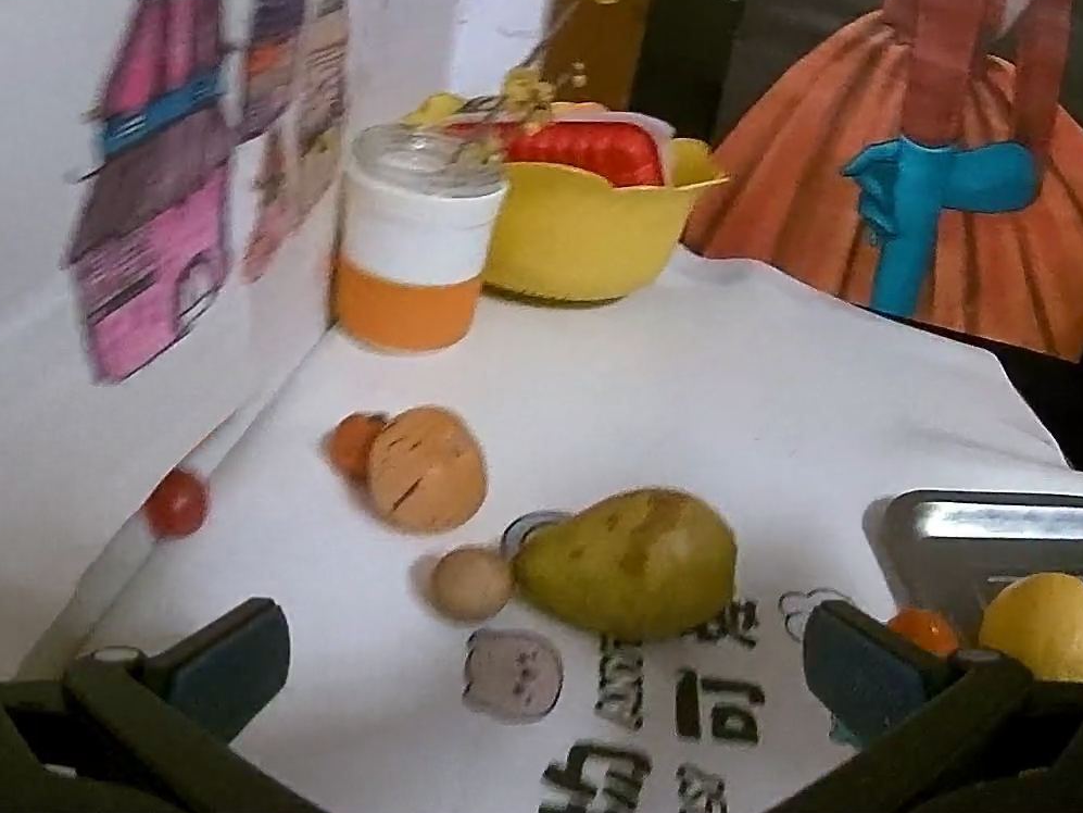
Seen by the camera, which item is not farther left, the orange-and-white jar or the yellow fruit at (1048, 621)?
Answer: the yellow fruit
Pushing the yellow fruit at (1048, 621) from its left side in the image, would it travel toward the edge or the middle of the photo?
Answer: the edge
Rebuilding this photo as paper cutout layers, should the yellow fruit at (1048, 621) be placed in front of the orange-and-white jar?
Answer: yes
